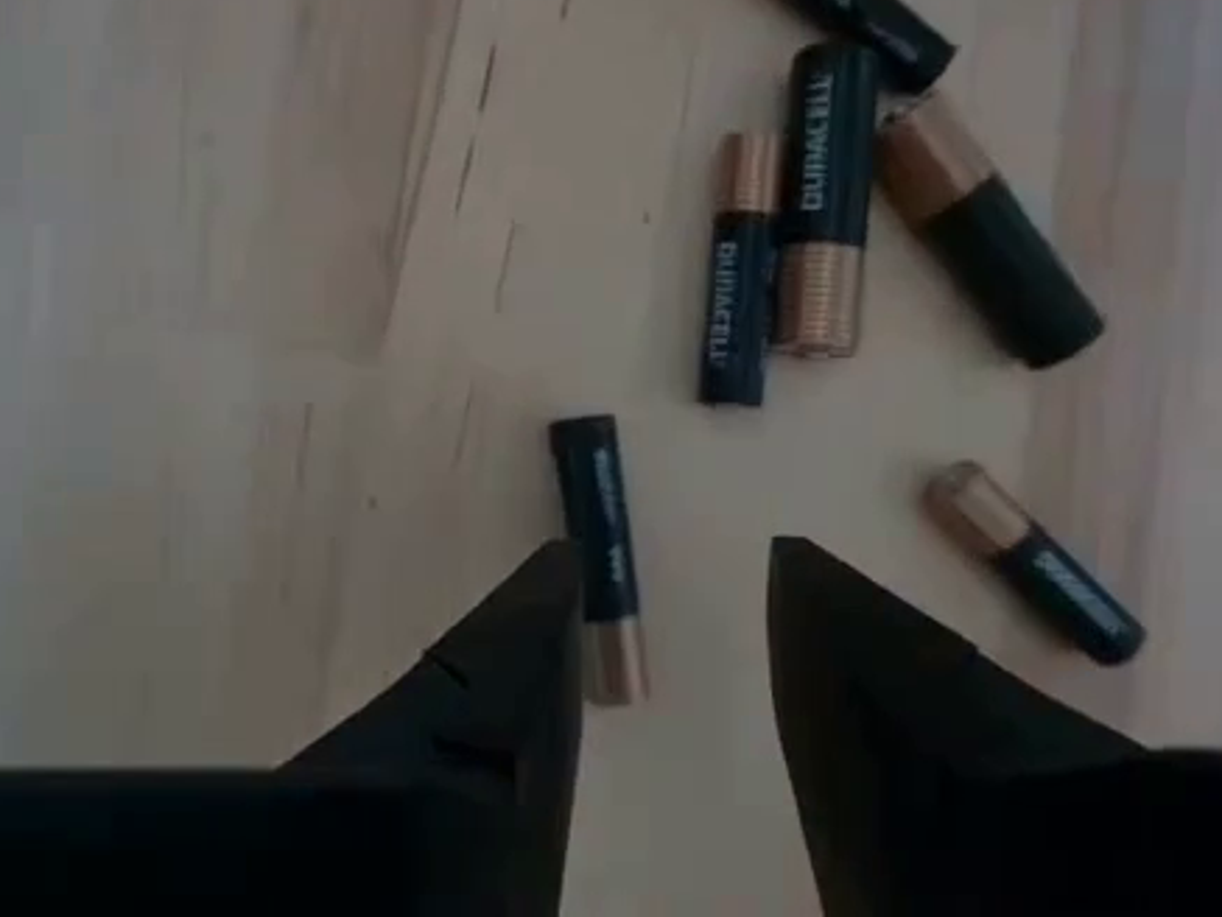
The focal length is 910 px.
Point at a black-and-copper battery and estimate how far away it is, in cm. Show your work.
Position in the image: (971, 507)
Edge pixels: (940, 474), (1126, 660)
Span in the image = √((1126 − 940)² + (660 − 474)²) = 263 px
Real span ≈ 4.4 cm
Depth = focal length × real span ÷ span in the image = 910 × 4.4 ÷ 263 = 15.2 cm
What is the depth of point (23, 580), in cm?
12.3
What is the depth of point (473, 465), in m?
0.136
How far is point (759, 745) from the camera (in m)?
0.143
